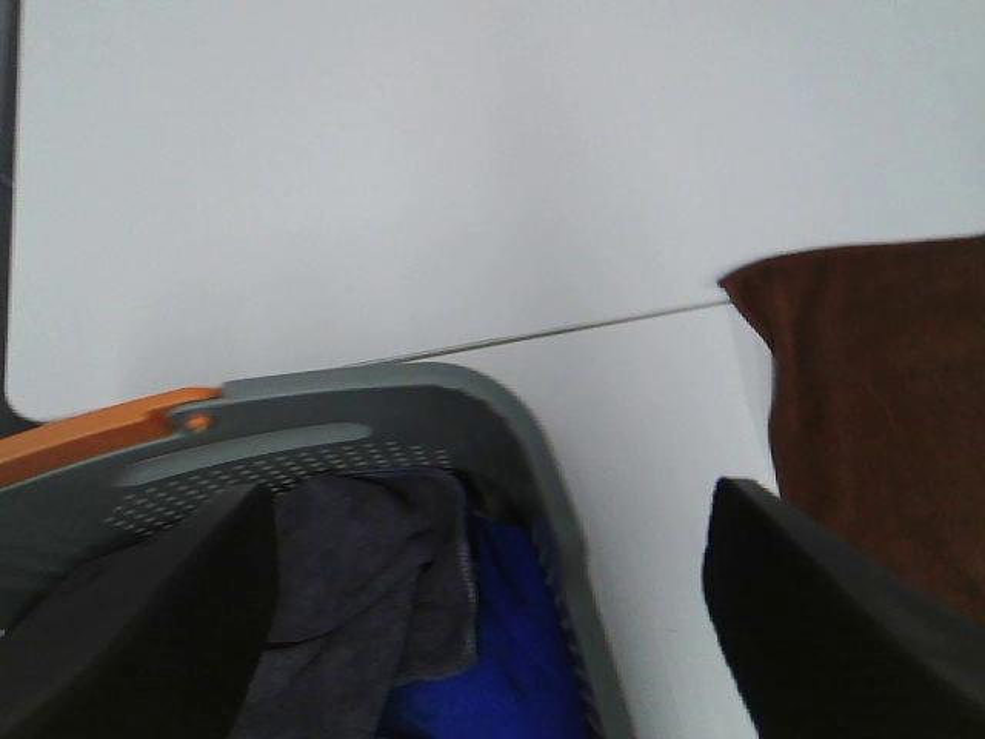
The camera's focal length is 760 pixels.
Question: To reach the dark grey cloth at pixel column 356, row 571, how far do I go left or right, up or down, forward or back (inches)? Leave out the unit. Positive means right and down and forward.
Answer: [-2.5, 6.8, 8.4]

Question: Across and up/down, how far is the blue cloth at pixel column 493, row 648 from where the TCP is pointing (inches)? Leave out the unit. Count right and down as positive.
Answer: [0.2, 8.2]

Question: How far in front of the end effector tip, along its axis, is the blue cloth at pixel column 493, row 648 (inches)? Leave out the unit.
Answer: 7.8

